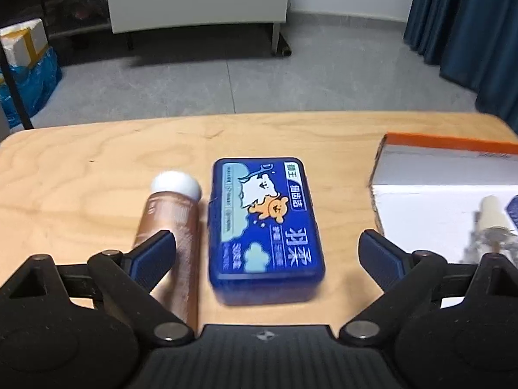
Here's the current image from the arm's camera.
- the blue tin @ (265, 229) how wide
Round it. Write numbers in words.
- five centimetres
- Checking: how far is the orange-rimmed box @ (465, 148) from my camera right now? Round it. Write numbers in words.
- eighteen centimetres
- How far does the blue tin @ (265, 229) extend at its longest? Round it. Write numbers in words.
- seven centimetres
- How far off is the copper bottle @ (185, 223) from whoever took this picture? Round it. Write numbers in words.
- sixteen centimetres
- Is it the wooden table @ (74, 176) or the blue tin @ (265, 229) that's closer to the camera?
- the blue tin
